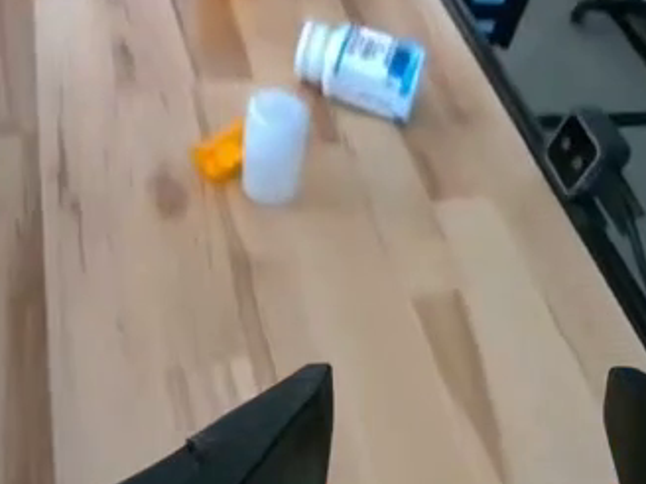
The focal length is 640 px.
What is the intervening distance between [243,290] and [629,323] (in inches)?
9.15

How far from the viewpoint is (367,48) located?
437mm

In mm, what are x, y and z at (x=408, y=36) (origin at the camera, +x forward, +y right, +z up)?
(524, 71, 166)

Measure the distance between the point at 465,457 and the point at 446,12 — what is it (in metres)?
0.397

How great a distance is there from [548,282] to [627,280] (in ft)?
0.188

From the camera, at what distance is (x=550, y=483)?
300 mm

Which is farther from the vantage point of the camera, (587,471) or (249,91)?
(249,91)

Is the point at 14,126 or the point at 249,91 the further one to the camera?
the point at 249,91

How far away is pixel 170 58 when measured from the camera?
46.2cm

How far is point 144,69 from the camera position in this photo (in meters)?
0.450

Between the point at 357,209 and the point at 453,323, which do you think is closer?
the point at 453,323

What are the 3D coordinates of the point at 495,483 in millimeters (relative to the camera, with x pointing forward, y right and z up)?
(297, 84, -118)

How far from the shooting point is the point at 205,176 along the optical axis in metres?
0.397

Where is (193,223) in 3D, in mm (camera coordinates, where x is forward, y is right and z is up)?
(374, -70, 10)

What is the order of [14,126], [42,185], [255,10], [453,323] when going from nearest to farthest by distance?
1. [453,323]
2. [42,185]
3. [14,126]
4. [255,10]

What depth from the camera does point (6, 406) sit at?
29.7 centimetres

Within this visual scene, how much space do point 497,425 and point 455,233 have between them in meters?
0.129

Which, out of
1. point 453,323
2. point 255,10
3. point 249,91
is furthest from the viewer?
point 255,10

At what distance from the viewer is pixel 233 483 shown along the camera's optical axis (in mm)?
66

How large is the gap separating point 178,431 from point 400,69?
26.7cm

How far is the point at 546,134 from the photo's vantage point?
469mm

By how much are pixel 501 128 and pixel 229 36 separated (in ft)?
0.684

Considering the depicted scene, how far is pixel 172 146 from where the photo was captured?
16.10 inches
